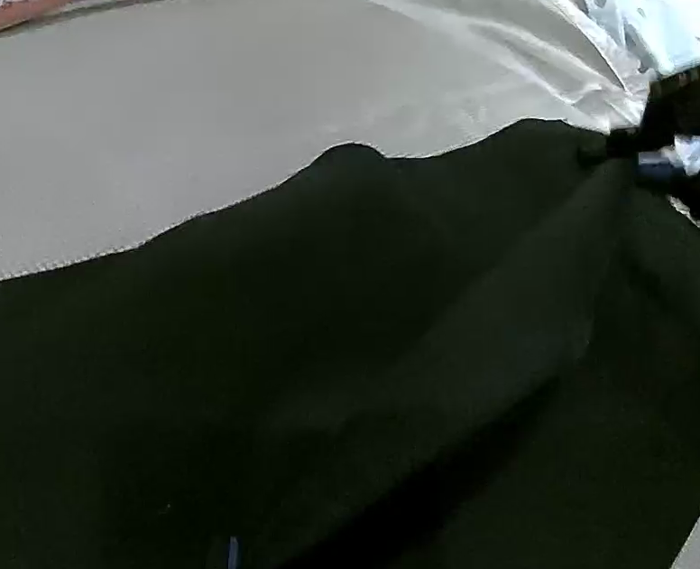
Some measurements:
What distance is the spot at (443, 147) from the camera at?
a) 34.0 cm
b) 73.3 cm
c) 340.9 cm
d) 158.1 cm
a
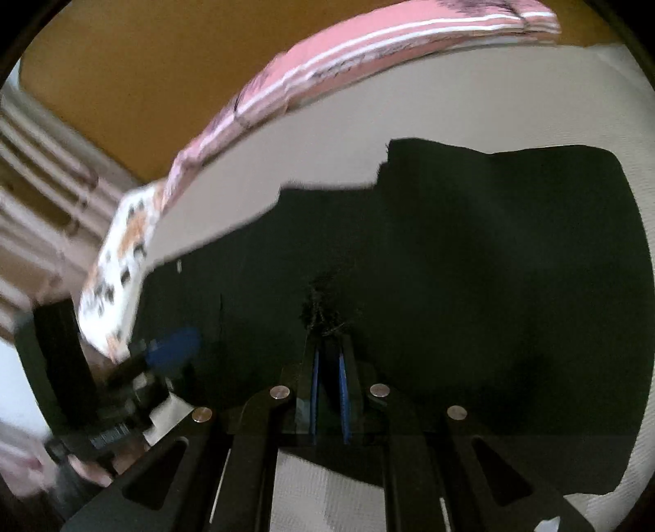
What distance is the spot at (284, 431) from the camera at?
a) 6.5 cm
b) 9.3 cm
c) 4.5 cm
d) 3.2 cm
a
